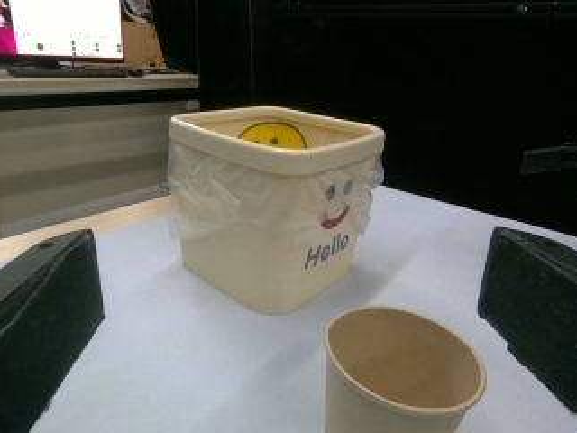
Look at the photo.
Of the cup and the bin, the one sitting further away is the bin.
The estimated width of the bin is 185 mm.
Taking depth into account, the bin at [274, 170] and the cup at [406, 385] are 158 mm apart.
